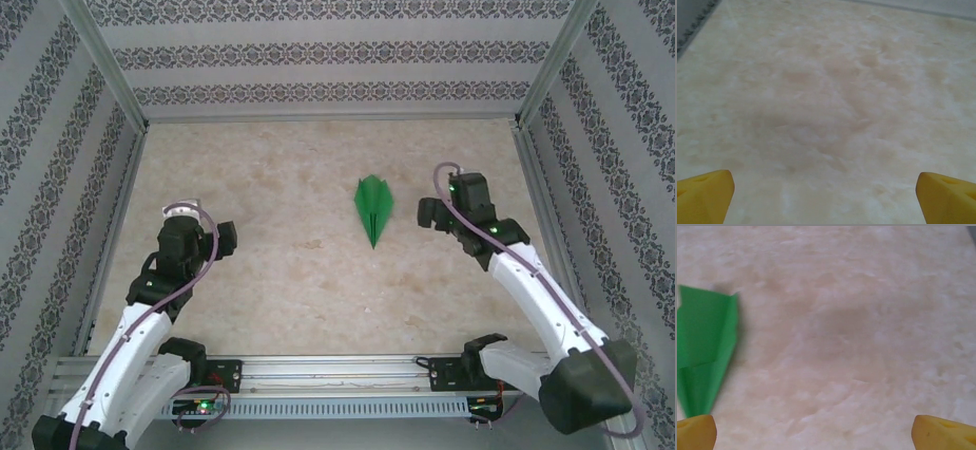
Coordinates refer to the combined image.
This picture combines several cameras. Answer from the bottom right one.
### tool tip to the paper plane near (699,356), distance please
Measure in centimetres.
23 cm

